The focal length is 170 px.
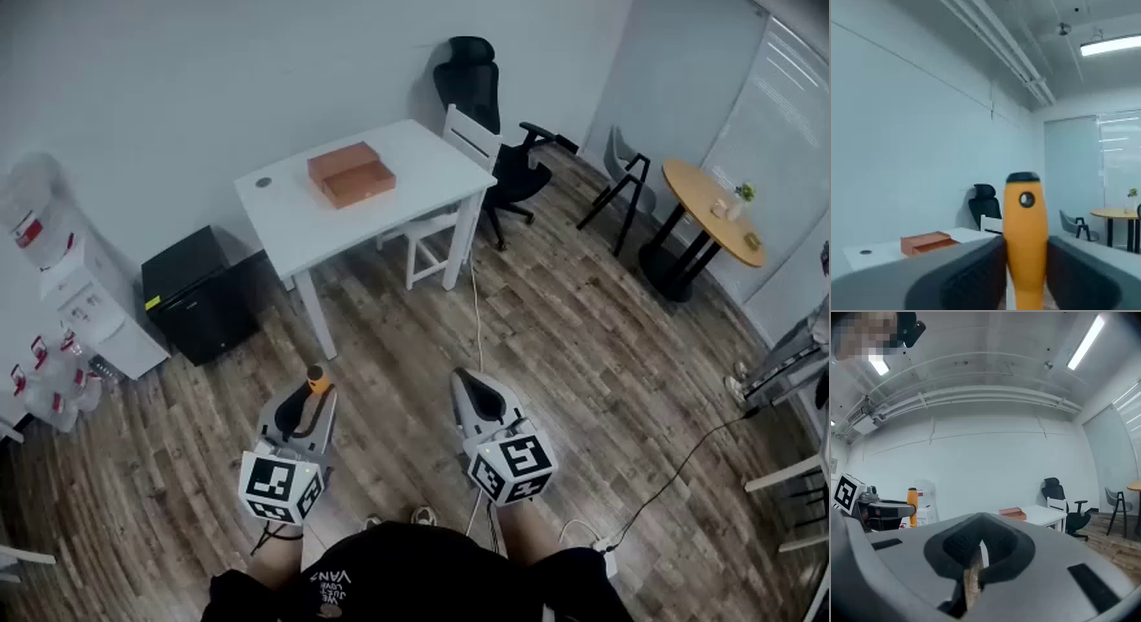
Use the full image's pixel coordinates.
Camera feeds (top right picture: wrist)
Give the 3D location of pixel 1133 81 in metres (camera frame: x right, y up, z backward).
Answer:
(2.700, 1.413, -2.397)

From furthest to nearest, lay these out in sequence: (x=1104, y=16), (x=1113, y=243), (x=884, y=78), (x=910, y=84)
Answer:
(x=1113, y=243), (x=1104, y=16), (x=910, y=84), (x=884, y=78)

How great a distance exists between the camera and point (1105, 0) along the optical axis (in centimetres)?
169.0

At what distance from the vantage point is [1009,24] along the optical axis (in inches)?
95.35

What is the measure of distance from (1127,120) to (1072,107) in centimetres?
107.4

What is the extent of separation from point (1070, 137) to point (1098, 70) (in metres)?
1.561

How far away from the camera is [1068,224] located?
189.4cm

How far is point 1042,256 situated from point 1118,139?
3296 millimetres

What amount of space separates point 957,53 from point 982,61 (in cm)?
52.5

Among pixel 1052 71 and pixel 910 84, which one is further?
pixel 1052 71

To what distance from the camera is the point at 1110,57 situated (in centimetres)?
270.9

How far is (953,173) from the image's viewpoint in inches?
71.41

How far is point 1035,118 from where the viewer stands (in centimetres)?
351.2

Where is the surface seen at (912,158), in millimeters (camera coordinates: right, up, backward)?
(-612, -30, -1468)

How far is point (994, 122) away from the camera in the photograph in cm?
247.8

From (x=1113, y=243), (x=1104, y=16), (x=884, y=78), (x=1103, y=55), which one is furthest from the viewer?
(x=1103, y=55)

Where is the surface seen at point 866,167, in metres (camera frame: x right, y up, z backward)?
(-0.841, -0.089, -1.165)

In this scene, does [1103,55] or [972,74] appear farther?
[1103,55]

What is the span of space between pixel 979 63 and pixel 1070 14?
1771mm

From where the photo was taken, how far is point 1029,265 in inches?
4.02

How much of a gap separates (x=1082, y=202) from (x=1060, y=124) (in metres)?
1.560

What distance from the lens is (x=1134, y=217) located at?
1.349 m
